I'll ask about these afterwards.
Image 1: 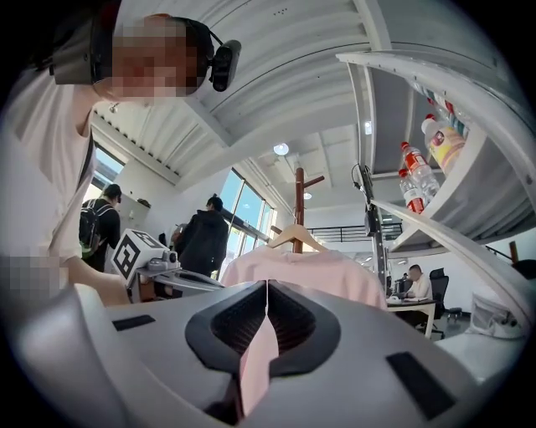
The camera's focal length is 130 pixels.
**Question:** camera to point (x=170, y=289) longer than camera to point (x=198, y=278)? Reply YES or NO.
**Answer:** NO.

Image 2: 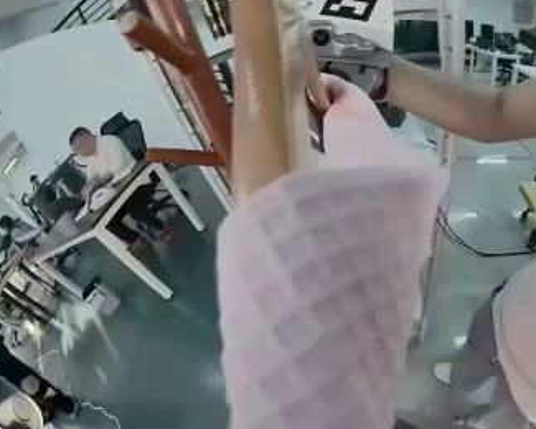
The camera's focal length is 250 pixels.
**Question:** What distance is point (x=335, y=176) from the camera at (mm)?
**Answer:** 68 millimeters.

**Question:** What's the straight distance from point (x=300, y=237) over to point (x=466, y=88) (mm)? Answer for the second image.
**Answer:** 338 millimeters.

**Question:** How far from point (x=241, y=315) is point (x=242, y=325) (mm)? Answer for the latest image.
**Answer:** 3 millimeters.

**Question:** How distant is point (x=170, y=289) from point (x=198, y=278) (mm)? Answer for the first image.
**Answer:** 57 millimeters.

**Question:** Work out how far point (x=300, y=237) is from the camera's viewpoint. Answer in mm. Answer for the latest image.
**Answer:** 64 millimeters.

